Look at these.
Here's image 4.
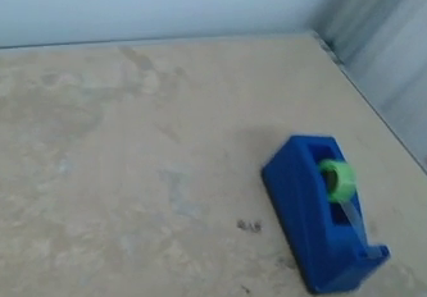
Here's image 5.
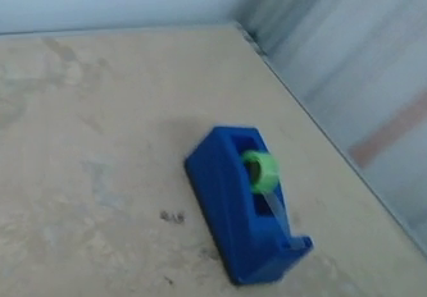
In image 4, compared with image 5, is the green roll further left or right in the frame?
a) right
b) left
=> a
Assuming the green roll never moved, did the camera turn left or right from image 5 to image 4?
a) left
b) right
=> a
